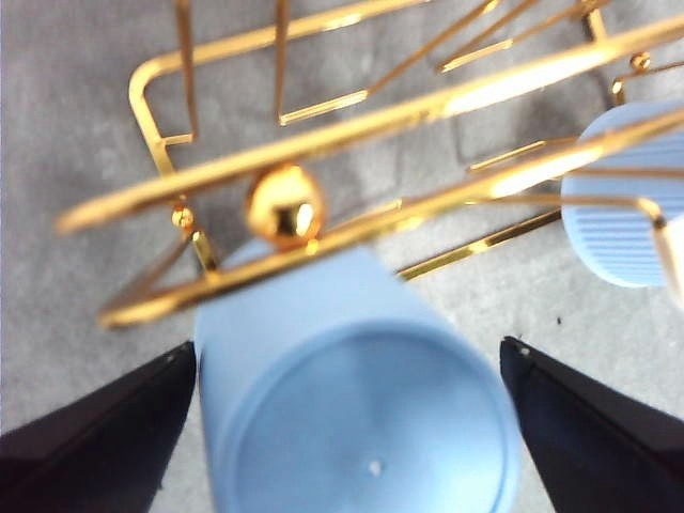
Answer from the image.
sensor-to-cup at (353, 417) distance	10 centimetres
spatial distance the cup at (353, 417) to the surface at (210, 430)	3 centimetres
range the surface at (39, 237) to the surface at (34, 417)	8 centimetres
nearer item, the surface at (358, 495) vs the surface at (529, 430)	The surface at (358, 495)
excess range of the surface at (39, 237) relative to the surface at (210, 430)	11 centimetres
camera depth of the surface at (432, 155)	25 centimetres
